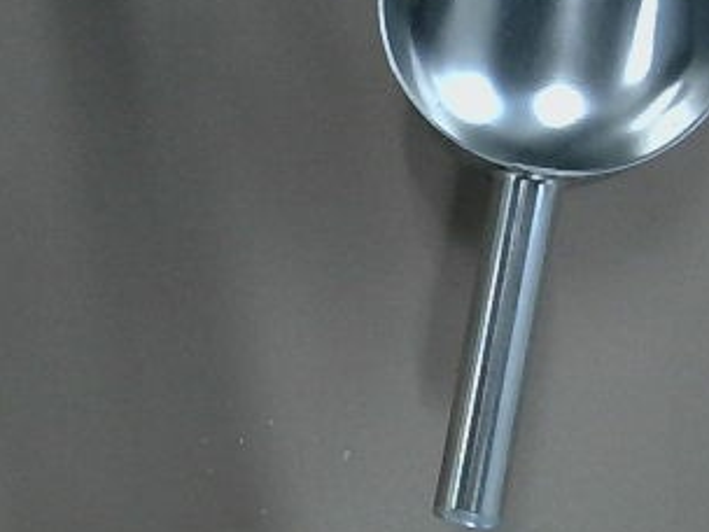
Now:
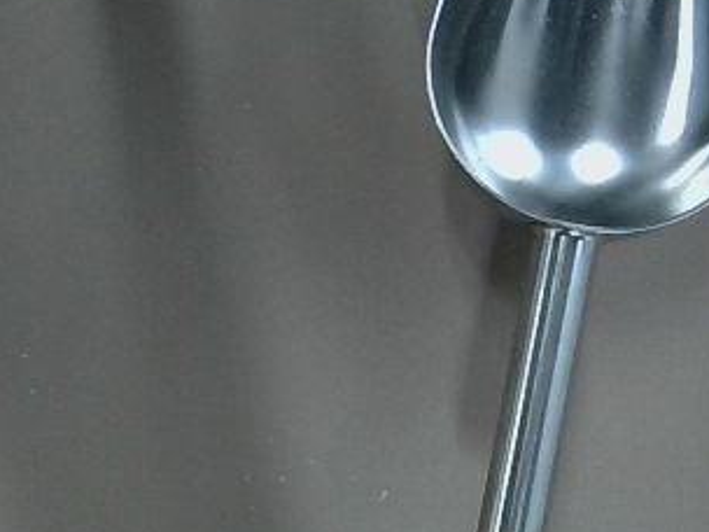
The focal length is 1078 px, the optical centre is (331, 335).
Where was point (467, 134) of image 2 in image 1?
[424, 77]
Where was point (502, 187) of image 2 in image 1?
[462, 132]
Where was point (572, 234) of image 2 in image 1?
[533, 178]
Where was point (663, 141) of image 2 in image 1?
[629, 81]
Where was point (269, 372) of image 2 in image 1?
[226, 330]
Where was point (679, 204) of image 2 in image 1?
[646, 145]
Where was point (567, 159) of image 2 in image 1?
[530, 103]
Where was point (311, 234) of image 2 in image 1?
[267, 186]
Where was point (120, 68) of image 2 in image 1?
[65, 16]
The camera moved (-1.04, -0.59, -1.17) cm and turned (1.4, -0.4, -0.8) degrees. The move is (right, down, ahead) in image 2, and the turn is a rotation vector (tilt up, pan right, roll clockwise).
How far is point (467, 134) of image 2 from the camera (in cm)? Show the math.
In image 1: (424, 77)
Lens distortion: small
With the camera's turn undone = (424, 77) rotated by (-1.4, 0.4, 0.8) degrees = (434, 106)
Shift in x = 434 - 467 = -33 px
Pixels from centre = 434 - 331 = 103 px
Depth = (focal length * move right - pixels from centre * move ahead) / shift = (1078 * (-1.04) - 103 * (-1.17)) / (-33) = (-1121.12 - (-120.51)) / (-33) = -1000.61 / (-33) = 30.3 cm
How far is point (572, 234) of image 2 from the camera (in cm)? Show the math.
In image 1: (533, 178)
Lens distortion: small
With the camera's turn undone = (533, 178) rotated by (-1.4, 0.4, 0.8) degrees = (542, 207)
Shift in x = 542 - 572 = -30 px
Pixels from centre = 542 - 331 = 211 px
Depth = (focal length * move right - pixels from centre * move ahead) / shift = (1078 * (-1.04) - 211 * (-1.17)) / (-30) = (-1121.12 - (-246.87)) / (-30) = -874.25 / (-30) = 29.1 cm
